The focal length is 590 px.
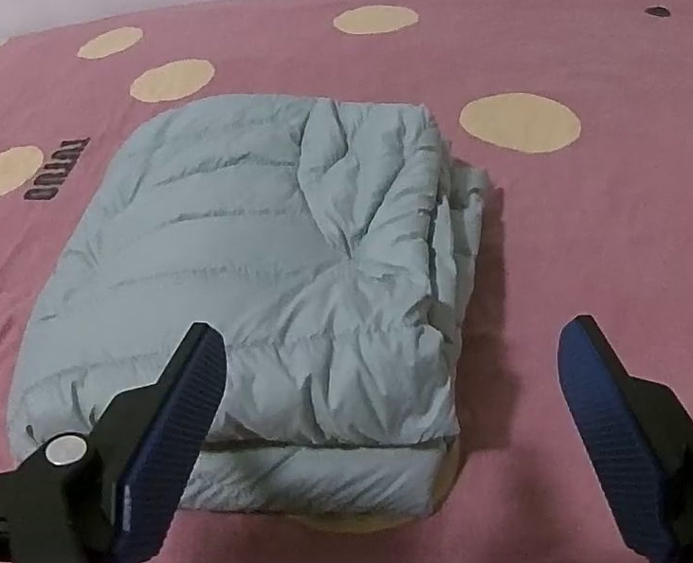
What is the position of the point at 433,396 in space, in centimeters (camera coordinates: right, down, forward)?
(3.3, 4.6, 22.3)

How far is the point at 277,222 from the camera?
30.2 cm

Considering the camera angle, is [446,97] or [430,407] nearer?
[430,407]

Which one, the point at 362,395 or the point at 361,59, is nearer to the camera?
the point at 362,395

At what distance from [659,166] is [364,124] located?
9.37 inches

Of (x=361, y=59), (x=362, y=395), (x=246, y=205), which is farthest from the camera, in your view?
(x=361, y=59)

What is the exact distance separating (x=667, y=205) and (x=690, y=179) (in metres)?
0.041

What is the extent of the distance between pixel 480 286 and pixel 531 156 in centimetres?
14.7

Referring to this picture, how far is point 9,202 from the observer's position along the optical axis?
49.9cm

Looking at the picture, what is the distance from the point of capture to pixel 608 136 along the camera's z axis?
0.437 meters

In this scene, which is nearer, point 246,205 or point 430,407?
point 430,407

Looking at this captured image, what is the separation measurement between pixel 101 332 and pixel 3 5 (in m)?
0.962

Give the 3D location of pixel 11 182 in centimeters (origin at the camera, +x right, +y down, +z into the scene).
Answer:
(-34.8, -8.8, 52.5)

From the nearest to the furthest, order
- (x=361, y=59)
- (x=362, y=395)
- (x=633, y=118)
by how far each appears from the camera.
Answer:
(x=362, y=395), (x=633, y=118), (x=361, y=59)

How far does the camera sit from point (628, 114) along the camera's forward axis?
455 millimetres

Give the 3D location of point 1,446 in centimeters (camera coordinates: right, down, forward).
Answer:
(-21.3, 11.1, 30.6)

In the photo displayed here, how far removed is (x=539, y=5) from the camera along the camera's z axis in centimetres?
63.1

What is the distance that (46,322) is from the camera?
27.3cm

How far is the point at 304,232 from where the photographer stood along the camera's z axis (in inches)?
11.72

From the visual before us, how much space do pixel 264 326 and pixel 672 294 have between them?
0.242 meters

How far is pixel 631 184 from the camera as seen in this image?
0.392 m

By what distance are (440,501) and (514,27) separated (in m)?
0.540

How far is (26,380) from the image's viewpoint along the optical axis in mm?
247
